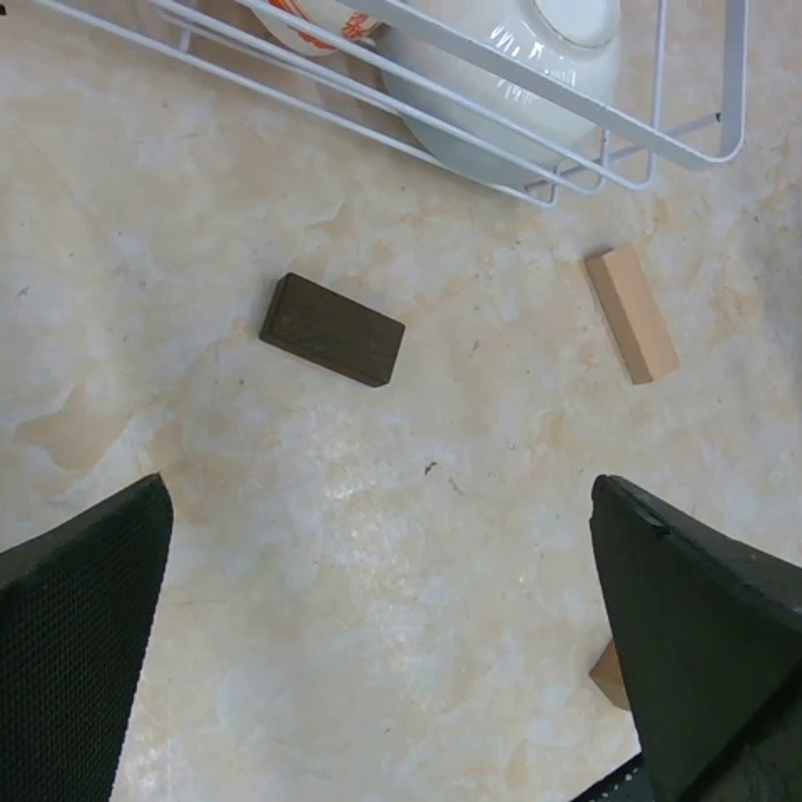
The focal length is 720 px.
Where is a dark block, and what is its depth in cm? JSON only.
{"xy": [323, 326], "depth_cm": 31.3}
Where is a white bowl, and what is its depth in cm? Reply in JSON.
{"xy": [558, 34], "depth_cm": 29.0}
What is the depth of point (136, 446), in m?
0.287
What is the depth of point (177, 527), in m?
0.291
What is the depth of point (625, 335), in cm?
39.8
